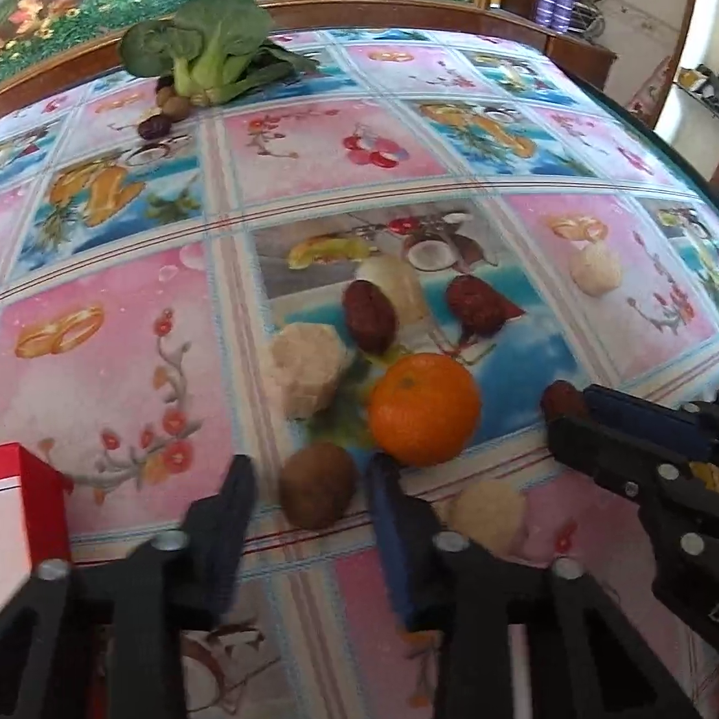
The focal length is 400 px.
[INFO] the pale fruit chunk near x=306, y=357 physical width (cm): 2.2
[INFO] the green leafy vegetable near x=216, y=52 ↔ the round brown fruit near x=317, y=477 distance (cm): 29.2
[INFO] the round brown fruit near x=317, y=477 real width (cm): 2.1
